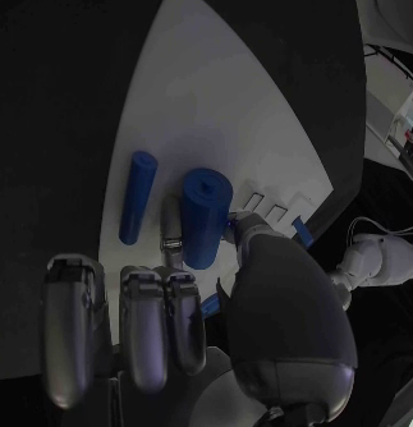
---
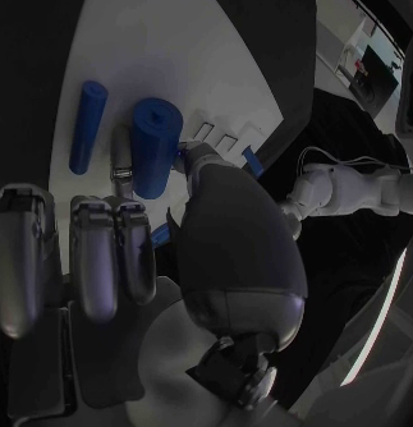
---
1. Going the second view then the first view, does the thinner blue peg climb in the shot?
no
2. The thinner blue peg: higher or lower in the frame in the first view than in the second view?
lower
